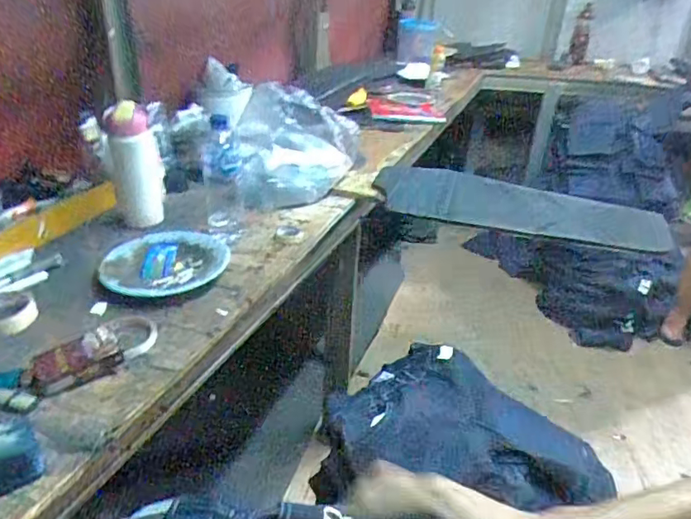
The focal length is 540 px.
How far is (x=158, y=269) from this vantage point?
884 millimetres

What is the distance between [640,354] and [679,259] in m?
0.43

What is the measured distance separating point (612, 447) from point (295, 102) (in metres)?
1.49

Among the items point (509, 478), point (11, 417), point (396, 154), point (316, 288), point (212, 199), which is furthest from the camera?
point (396, 154)

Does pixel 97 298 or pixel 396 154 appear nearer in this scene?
pixel 97 298

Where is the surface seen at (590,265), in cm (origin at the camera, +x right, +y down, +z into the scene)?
(91.5, 2.3, 200.8)

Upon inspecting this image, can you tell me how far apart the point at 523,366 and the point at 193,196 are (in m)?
1.90

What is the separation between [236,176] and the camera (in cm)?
95.1

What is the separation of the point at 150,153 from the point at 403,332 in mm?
1461

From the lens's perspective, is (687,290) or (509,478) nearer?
(509,478)

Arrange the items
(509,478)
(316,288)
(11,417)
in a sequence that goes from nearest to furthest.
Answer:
(11,417) → (509,478) → (316,288)

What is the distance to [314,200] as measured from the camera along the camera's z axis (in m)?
1.13

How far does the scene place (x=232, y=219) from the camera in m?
0.99

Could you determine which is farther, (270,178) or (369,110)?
(369,110)

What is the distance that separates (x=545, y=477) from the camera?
2.622ft

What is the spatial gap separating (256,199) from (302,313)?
25.5 centimetres

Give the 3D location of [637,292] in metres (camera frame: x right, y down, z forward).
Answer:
(1.149, 0.132, 2.115)

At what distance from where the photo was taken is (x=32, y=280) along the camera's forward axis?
84.8 cm

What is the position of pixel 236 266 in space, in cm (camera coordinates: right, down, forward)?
(-18.1, 1.2, 89.3)

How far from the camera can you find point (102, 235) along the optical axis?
3.185 feet

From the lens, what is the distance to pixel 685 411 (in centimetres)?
185.1

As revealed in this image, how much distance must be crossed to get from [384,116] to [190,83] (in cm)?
66.7

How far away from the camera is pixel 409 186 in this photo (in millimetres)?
1244
